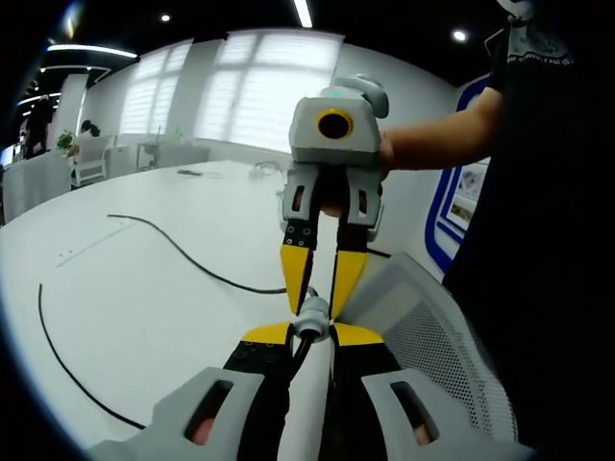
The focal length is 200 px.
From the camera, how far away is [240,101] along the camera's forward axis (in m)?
2.223

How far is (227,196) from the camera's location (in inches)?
33.27

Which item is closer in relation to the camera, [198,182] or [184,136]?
[198,182]

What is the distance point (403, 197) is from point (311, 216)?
2404mm

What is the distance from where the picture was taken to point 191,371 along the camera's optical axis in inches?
7.07

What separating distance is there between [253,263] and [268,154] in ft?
7.488

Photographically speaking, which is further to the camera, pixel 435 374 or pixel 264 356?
pixel 435 374

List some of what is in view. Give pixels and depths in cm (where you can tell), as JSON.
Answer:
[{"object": "black cable", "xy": [300, 354]}, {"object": "gland", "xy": [312, 313], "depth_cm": 11.9}]

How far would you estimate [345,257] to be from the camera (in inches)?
5.58

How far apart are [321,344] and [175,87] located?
400.1 cm

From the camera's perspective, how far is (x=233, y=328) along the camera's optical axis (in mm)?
270

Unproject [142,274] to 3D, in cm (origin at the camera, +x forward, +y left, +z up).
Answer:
(28.8, 32.3, -8.0)

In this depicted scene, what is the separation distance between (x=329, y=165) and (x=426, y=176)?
2.429 meters

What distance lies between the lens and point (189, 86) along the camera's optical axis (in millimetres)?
2191

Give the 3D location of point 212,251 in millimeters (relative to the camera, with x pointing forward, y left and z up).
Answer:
(443, 231, -43)

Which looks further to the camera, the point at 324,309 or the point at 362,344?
the point at 324,309

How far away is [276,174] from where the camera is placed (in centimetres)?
174.1

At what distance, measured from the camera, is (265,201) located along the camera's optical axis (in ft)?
3.005
